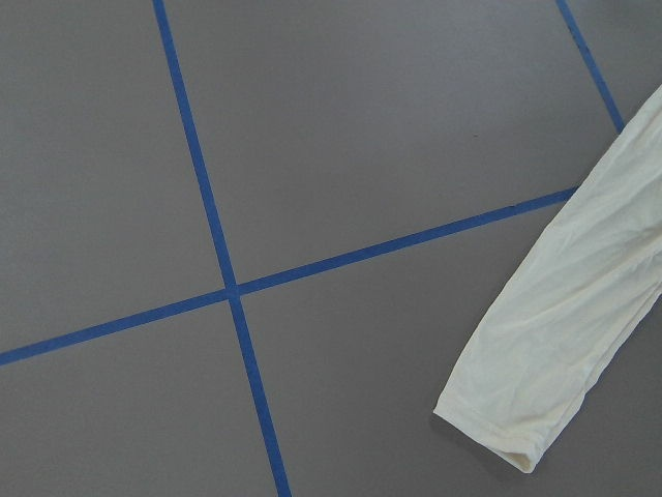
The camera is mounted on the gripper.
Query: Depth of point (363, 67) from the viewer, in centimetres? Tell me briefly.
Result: Maybe 45.5 cm.
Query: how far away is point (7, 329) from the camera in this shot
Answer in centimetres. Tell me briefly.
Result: About 36.9 cm from the camera.
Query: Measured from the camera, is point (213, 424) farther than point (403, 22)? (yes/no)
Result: no
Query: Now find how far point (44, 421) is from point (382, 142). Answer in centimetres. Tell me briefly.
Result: About 35.2 cm apart.
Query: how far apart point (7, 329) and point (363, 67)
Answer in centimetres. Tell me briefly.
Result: 37.4 cm or so.
